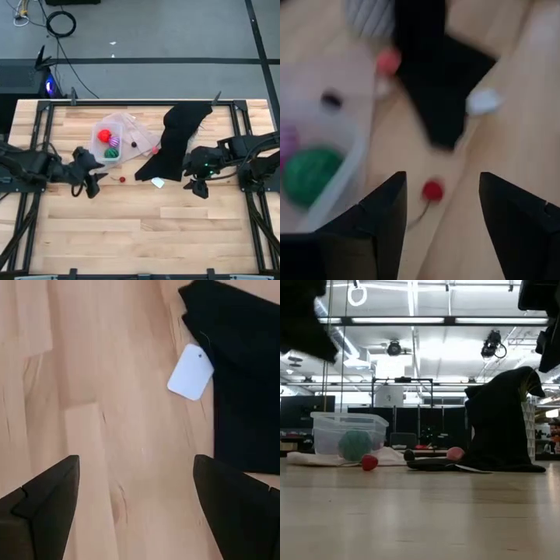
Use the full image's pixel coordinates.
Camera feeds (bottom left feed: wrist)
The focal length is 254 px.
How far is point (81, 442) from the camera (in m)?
0.28
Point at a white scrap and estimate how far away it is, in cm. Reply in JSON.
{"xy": [190, 371], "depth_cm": 25.5}
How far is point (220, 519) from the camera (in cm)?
8.6
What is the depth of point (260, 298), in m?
0.24
